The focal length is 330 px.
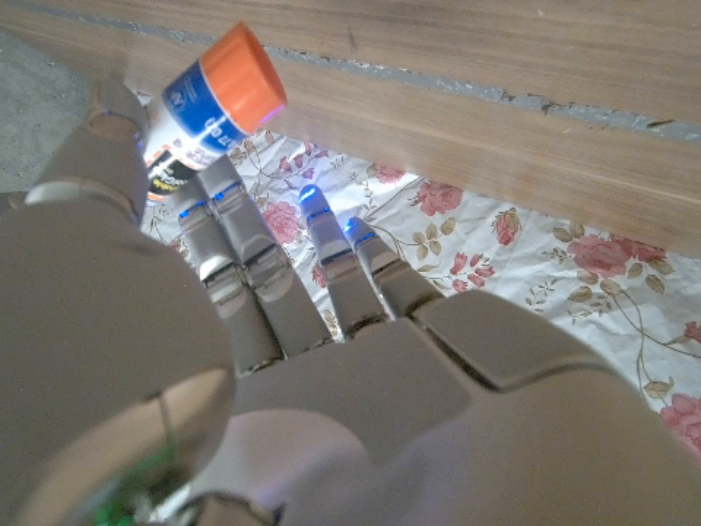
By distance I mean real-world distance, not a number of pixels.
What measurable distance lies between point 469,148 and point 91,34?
501 mm

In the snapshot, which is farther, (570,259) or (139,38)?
(570,259)

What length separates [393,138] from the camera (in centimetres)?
39.3

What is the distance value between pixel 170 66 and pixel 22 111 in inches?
17.87

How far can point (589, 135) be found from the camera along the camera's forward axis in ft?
0.846

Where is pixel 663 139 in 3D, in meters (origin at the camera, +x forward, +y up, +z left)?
(0.236, 0.071, -0.193)

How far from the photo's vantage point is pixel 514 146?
12.38 inches

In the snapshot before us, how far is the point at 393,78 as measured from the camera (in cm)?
26.6

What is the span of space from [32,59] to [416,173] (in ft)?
2.528

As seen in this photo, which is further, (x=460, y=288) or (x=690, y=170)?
(x=460, y=288)

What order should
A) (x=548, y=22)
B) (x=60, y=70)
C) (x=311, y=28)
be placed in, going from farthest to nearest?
(x=60, y=70)
(x=311, y=28)
(x=548, y=22)

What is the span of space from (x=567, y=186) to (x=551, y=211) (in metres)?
0.099

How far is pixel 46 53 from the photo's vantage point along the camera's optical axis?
0.589m

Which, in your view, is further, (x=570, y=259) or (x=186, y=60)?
(x=570, y=259)

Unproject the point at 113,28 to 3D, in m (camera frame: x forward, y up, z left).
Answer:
(0.359, 0.257, 0.283)

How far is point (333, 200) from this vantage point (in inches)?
21.46

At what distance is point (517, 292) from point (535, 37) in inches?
13.13

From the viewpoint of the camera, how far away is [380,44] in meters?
0.231

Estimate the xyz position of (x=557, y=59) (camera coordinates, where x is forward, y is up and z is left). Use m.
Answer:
(0.197, 0.101, -0.109)

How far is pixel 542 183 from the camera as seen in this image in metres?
0.374

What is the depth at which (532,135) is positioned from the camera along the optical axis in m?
0.283

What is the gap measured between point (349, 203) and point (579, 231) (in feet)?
1.002

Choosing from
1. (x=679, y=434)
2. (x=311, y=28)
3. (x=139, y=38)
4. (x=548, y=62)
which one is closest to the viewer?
(x=548, y=62)
